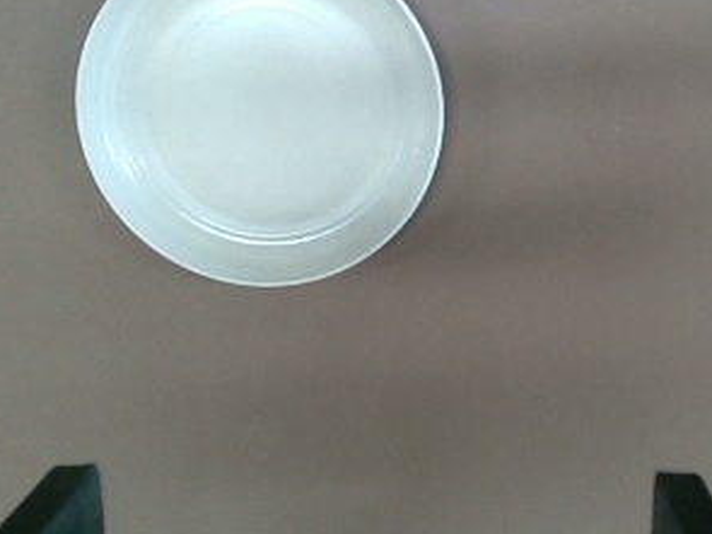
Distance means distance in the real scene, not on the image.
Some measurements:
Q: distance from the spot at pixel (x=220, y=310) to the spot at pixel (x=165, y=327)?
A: 36 mm
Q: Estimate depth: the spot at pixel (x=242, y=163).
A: 539 mm
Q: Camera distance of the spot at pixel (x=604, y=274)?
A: 550 mm
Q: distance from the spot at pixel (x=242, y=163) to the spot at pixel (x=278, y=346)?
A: 117 mm
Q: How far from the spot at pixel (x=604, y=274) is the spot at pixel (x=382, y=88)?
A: 173 mm
